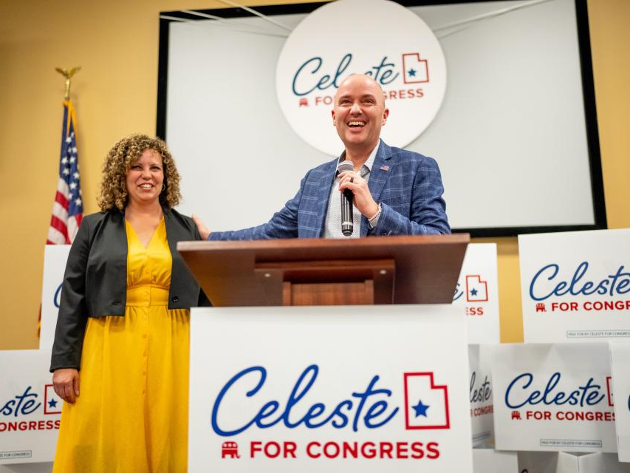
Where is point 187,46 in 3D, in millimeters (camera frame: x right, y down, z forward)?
(-815, -1213, 3760)

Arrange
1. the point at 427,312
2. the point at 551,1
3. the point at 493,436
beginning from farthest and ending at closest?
the point at 551,1, the point at 493,436, the point at 427,312

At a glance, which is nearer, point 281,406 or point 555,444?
point 281,406

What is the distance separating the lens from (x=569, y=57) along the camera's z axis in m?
3.47

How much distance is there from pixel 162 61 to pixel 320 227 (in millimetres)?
2335

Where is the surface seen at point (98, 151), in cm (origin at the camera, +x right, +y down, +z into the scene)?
(-137, -54, 374)

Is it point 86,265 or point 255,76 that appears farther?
point 255,76

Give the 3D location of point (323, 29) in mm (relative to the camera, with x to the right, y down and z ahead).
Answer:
(55, -1280, 3656)

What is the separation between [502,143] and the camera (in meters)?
3.43

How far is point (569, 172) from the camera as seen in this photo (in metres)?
3.35

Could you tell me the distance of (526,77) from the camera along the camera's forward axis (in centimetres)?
348

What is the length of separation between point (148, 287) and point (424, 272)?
4.33 ft

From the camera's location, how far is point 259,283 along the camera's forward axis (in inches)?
53.4

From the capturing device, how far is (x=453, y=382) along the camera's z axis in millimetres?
1126

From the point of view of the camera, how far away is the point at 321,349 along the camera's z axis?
45.8 inches

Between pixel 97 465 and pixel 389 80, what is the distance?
259 cm

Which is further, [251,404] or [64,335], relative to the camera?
[64,335]

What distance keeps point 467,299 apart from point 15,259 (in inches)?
108

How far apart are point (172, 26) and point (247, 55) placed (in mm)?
530

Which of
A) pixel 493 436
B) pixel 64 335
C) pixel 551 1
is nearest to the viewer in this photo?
pixel 64 335

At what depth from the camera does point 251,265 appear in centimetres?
125

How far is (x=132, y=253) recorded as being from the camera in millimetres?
2276

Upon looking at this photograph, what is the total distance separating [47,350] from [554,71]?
310cm
